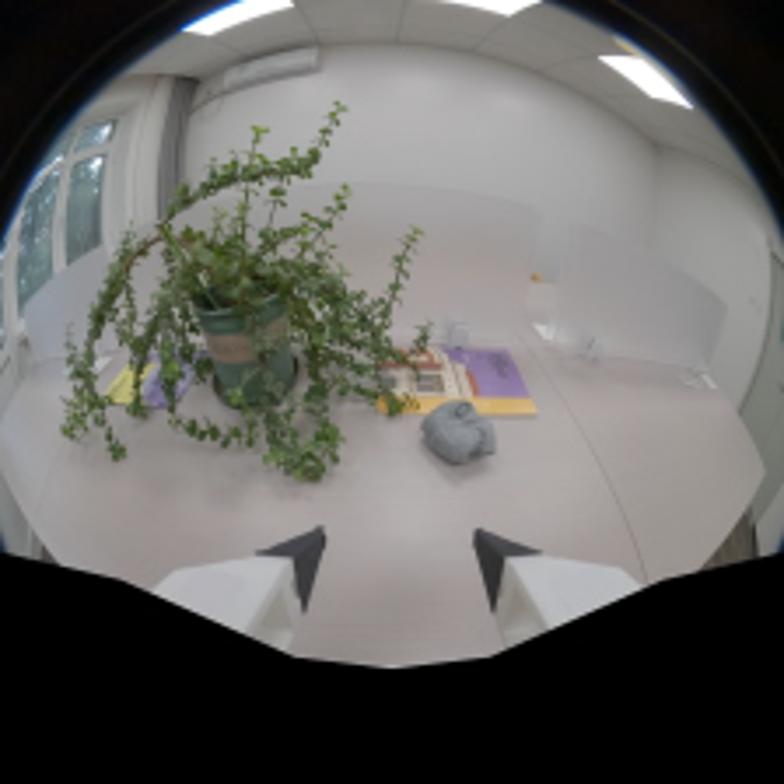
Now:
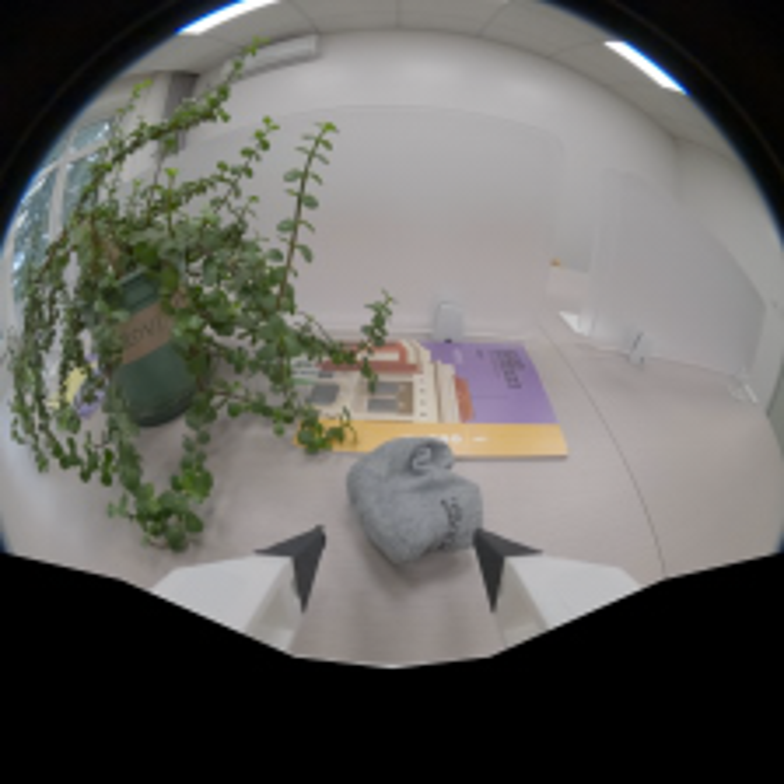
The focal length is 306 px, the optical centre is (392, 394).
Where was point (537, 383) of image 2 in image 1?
[517, 374]
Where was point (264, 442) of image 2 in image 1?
[356, 412]
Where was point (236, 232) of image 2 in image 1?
[317, 269]
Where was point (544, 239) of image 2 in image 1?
[522, 279]
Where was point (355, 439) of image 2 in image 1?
[417, 405]
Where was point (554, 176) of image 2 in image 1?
[533, 236]
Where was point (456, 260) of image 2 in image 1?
[465, 295]
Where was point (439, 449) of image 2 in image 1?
[470, 406]
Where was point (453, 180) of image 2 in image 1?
[466, 242]
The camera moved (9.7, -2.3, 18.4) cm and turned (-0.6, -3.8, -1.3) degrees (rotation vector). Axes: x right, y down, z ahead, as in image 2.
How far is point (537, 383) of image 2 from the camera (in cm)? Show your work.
Match in image 1: (517, 374)
Lens distortion: too large to triangulate
Depth ~ 33.4 cm
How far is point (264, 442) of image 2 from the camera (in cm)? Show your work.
Match in image 1: (356, 412)
Lens distortion: too large to triangulate
Depth ~ 26.6 cm
